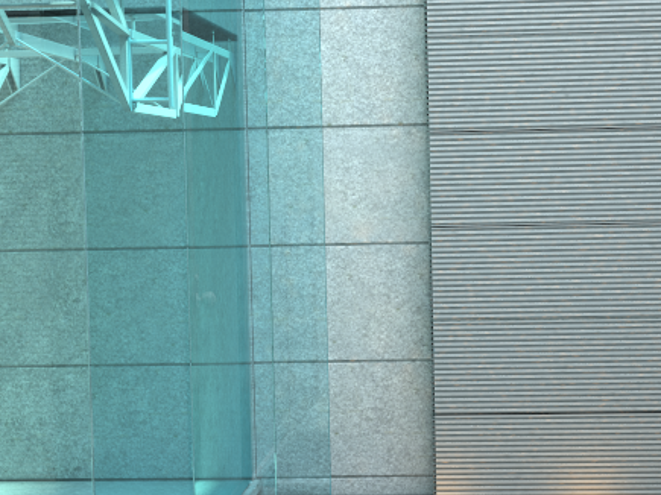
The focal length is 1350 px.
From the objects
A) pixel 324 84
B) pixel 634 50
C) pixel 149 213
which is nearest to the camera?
pixel 149 213

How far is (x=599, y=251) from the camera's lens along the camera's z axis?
14.3 ft

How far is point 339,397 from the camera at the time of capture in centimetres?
466

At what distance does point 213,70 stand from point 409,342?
208 cm

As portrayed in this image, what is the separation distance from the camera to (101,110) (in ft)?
9.05

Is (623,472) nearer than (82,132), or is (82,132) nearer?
(82,132)

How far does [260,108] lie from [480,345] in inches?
75.3

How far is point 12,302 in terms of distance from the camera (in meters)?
2.36

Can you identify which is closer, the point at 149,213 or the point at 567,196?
the point at 149,213

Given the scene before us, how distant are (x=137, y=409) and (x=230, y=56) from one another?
743 mm

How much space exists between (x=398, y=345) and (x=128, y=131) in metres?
2.06

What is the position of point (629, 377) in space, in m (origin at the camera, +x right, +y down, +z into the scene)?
(0.98, 0.43, 4.37)

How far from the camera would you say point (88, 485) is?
2.78 meters

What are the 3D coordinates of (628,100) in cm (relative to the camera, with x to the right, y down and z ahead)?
(97, -48, 432)

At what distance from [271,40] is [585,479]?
1.82 m

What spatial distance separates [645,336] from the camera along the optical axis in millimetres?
4348

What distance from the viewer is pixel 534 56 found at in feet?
14.2

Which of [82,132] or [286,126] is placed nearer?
[82,132]

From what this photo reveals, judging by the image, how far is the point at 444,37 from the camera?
4372mm

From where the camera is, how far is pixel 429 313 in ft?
15.1

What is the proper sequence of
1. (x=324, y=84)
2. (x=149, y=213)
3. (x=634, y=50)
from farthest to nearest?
(x=324, y=84), (x=634, y=50), (x=149, y=213)

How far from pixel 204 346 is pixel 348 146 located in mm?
1944

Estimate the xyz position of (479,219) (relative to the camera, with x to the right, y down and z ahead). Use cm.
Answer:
(49, -9, 439)
